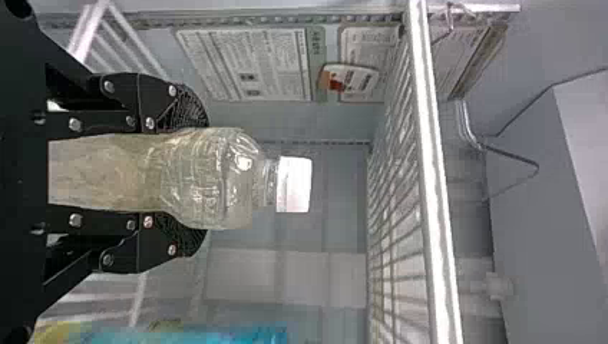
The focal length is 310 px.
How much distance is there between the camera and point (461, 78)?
373 millimetres

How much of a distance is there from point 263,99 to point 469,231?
1.289 ft

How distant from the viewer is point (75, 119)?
0.103m

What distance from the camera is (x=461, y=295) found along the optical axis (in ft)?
1.548

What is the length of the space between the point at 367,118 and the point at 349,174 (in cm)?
12.9

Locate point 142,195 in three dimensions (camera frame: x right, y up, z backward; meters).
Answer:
(-0.074, -0.011, -0.137)

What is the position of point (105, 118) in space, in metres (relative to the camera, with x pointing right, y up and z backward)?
(-0.075, 0.019, -0.114)

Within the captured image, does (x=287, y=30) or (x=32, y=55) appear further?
(x=287, y=30)

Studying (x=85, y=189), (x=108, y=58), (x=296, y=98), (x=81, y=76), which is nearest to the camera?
(x=81, y=76)

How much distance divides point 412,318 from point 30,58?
26.7 centimetres

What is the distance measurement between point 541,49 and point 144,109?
38.1 centimetres

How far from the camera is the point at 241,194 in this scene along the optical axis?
154 millimetres

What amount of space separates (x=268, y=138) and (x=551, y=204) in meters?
0.418

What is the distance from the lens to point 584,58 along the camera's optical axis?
0.332 meters

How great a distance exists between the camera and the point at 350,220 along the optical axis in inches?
21.33

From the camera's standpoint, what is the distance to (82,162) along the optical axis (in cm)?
12.9

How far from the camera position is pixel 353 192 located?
556 mm

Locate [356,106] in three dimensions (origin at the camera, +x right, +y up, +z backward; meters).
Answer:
(0.068, 0.091, -0.444)

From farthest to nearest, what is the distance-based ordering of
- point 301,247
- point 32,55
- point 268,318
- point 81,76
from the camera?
point 301,247 > point 268,318 > point 81,76 > point 32,55

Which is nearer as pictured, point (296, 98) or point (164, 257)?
point (164, 257)

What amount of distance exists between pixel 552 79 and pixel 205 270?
55.4 cm

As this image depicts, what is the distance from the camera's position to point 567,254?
33.9 centimetres

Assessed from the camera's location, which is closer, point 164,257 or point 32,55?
point 32,55
